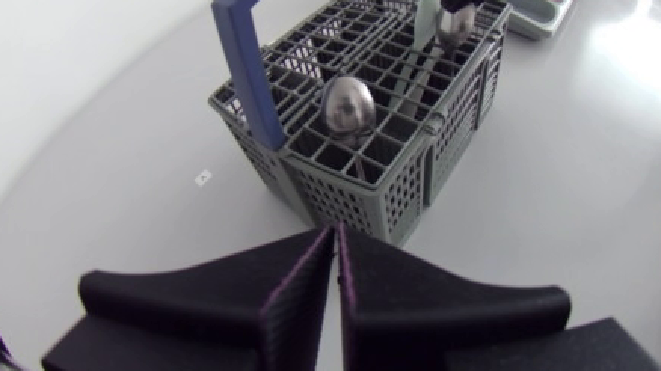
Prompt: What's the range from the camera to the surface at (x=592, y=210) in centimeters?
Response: 24.1 centimetres

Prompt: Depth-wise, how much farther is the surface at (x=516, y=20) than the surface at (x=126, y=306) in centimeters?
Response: 31.0 centimetres

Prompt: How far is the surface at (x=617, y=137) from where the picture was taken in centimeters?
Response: 26.8 centimetres

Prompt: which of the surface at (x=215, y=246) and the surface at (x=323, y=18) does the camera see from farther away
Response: The surface at (x=215, y=246)

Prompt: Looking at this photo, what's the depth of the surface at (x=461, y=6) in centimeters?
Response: 17.6 centimetres

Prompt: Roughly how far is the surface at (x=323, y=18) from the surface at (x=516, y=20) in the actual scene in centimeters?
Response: 26.8 centimetres

